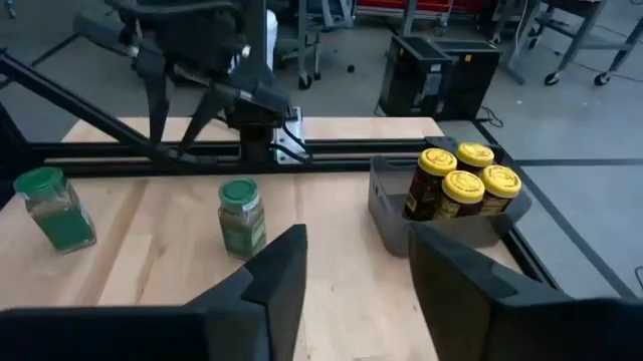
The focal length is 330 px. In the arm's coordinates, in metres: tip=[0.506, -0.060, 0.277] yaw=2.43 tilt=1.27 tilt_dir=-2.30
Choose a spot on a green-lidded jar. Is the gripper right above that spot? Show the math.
Green-lidded jar: at (56, 211)
Where the gripper would land: below the picture
Error right in the picture ≈ -0.309 m
Error up in the picture ≈ 0.197 m
Picture right, in the arm's axes = (cos(yaw), sin(yaw)) = (cos(2.43), sin(2.43)) = (-0.757, 0.653)
Picture up, in the arm's axes = (-sin(yaw), cos(yaw)) = (-0.653, -0.757)
Move = error right * picture right + error up * picture up = -0.309 * (-0.757, 0.653) + 0.197 * (-0.653, -0.757) = (0.105, -0.351) m
Target = tip + move = (0.506, -0.060) + (0.105, -0.351) = (0.611, -0.411) m
Length of the move = sqrt(0.105^2 + (-0.351)^2) = 0.366 m
Lined up (within 0.02 m)? 0.366 >= 0.02, so no
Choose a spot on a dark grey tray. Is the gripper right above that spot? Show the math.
Dark grey tray: at (476, 231)
Where the gripper would land: below the picture
Error right in the picture ≈ 0.203 m
Error up in the picture ≈ 0.224 m
Picture right, in the arm's axes = (cos(yaw), sin(yaw)) = (cos(2.43), sin(2.43)) = (-0.757, 0.653)
Picture up, in the arm's axes = (-sin(yaw), cos(yaw)) = (-0.653, -0.757)
Move = error right * picture right + error up * picture up = 0.203 * (-0.757, 0.653) + 0.224 * (-0.653, -0.757) = (-0.300, -0.037) m
Target = tip + move = (0.506, -0.060) + (-0.300, -0.037) = (0.206, -0.097) m
Length of the move = sqrt((-0.300)^2 + (-0.037)^2) = 0.302 m
Lined up (within 0.02 m)? 0.302 >= 0.02, so no
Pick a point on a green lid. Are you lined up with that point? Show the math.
Green lid: at (43, 176)
Where the gripper would land: below the picture
Error right in the picture ≈ -0.320 m
Error up in the picture ≈ 0.214 m
Picture right, in the arm's axes = (cos(yaw), sin(yaw)) = (cos(2.43), sin(2.43)) = (-0.757, 0.653)
Picture up, in the arm's axes = (-sin(yaw), cos(yaw)) = (-0.653, -0.757)
Move = error right * picture right + error up * picture up = -0.320 * (-0.757, 0.653) + 0.214 * (-0.653, -0.757) = (0.102, -0.371) m
Target = tip + move = (0.506, -0.060) + (0.102, -0.371) = (0.608, -0.431) m
Length of the move = sqrt(0.102^2 + (-0.371)^2) = 0.385 m
Lined up (within 0.02 m)? 0.385 >= 0.02, so no
